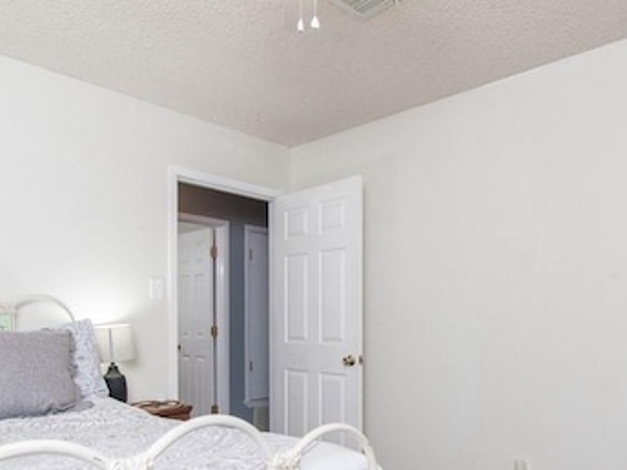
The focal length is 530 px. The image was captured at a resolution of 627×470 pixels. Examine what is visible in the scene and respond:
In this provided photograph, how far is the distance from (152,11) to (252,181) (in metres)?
1.56

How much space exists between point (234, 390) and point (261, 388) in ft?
1.00

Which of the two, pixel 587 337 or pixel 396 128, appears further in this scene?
pixel 396 128

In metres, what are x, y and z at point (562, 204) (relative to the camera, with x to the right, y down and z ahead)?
(1.25, -0.14, 2.62)

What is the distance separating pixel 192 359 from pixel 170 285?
2.21 meters

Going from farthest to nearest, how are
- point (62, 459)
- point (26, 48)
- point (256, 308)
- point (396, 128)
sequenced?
point (256, 308), point (396, 128), point (26, 48), point (62, 459)

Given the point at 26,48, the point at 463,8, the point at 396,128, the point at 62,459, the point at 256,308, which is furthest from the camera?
the point at 256,308

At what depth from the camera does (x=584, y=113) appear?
259cm

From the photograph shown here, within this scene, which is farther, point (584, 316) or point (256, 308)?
point (256, 308)

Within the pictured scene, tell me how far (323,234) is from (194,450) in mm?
2223

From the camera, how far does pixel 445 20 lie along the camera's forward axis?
2.36m

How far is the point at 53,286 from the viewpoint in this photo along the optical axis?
2.76m

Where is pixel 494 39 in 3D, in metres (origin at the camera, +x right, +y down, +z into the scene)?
(0.84, -0.88, 2.50)

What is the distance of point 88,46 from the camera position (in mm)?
2643

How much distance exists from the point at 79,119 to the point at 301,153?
1569 millimetres

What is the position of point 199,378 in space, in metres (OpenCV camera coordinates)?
(-1.10, 1.40, 5.07)

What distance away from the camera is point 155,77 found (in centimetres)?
294

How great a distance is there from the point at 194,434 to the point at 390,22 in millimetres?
1863

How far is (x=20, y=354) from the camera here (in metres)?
2.14

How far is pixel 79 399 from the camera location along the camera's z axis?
227 centimetres

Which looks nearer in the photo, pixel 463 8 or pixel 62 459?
pixel 62 459

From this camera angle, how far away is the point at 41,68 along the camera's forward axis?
2.87 metres

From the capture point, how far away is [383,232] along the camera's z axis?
3388 mm
